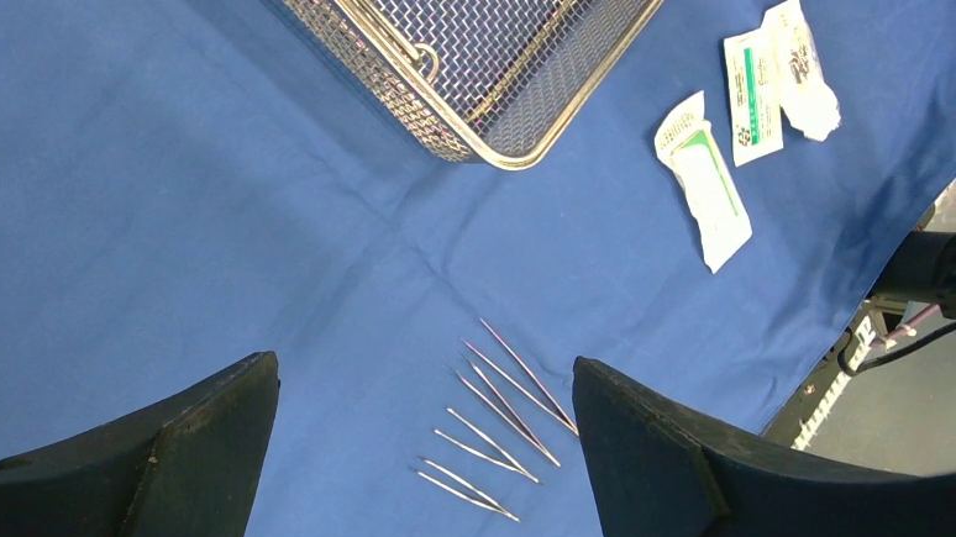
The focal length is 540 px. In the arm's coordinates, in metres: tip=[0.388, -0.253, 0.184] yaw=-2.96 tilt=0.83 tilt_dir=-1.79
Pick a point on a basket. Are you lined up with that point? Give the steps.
Basket: pixel (481, 68)
Where the gripper would land if lowered vertically: (313, 299)
Offset right in the image ≈ 0.101 m
Offset up in the image ≈ 0.133 m
Image right, in the arm's axes = (cos(yaw), sin(yaw)) = (cos(-2.96), sin(-2.96)) = (-0.984, -0.181)
Image up, in the arm's axes = (-sin(yaw), cos(yaw)) = (0.181, -0.984)
Move = offset right · image right + offset up · image up = 0.101 · (-0.984, -0.181) + 0.133 · (0.181, -0.984) = (-0.075, -0.149) m
Target = tip + move = (0.388, -0.253) + (-0.075, -0.149) = (0.313, -0.402) m
Length of the move = √((-0.075)² + (-0.149)²) = 0.167 m
Lined up (within 0.02 m)? 0.167 ≥ 0.02, so no
